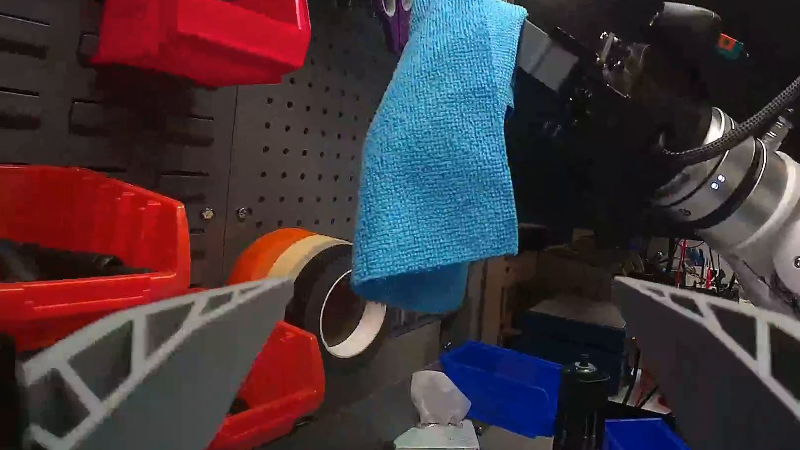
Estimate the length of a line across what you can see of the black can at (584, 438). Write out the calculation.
Real size ≈ 6.4 cm
Edges: (553, 435), (603, 441)
Apparent size = √((603 − 553)² + (441 − 435)²) = 50 px
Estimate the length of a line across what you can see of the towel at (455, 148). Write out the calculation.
Real size ≈ 6.6 cm
Edges: (365, 142), (505, 152)
Apparent size = √((505 − 365)² + (152 − 142)²) = 140 px
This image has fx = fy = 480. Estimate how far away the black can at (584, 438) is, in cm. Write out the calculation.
Depth = focal length × real size / apparent size = 480 × 6.4 / 50 = 61.4 cm
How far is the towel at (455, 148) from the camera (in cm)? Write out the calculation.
Depth = focal length × real size / apparent size = 480 × 6.6 / 140 = 22.6 cm
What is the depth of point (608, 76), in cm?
28.5
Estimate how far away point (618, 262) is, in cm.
136.1
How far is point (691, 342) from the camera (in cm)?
7.9
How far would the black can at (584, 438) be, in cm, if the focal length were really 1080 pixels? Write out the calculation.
Depth = focal length × real size / apparent size = 1080 × 6.4 / 50 = 138.2 cm
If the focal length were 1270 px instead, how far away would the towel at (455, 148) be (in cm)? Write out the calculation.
Depth = focal length × real size / apparent size = 1270 × 6.6 / 140 = 59.9 cm
